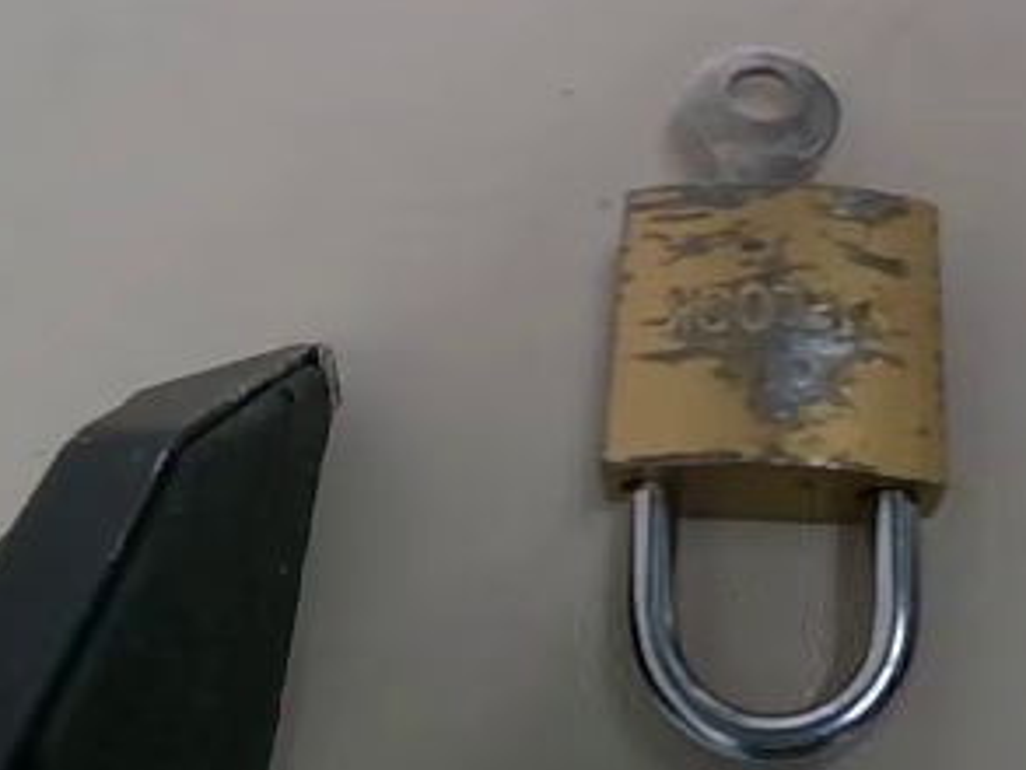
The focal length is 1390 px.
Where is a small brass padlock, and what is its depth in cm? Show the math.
Position in the image: (775, 365)
Edges: (611, 404), (940, 404)
Span in pixels = 940 − 611 = 329 px
Actual span ≈ 2.1 cm
Distance = focal length × actual span ÷ span in pixels = 1390 × 2.1 ÷ 329 = 8.9 cm
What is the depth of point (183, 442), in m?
0.08
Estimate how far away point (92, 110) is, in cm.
10.8
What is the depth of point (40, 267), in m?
0.10
